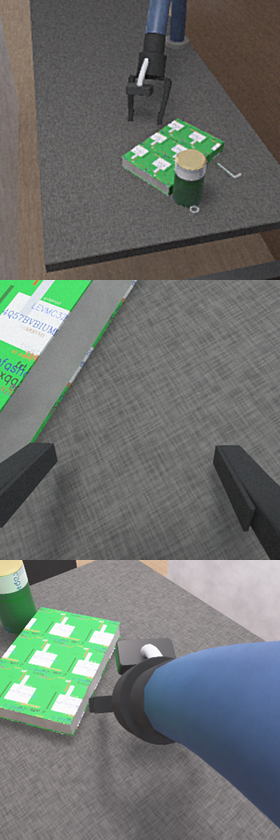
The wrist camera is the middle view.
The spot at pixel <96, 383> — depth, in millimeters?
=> 121 mm
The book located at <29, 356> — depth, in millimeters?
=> 96 mm
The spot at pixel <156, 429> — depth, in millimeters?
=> 107 mm
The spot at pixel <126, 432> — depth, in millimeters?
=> 109 mm
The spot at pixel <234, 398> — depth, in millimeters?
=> 103 mm
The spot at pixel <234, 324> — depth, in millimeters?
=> 115 mm
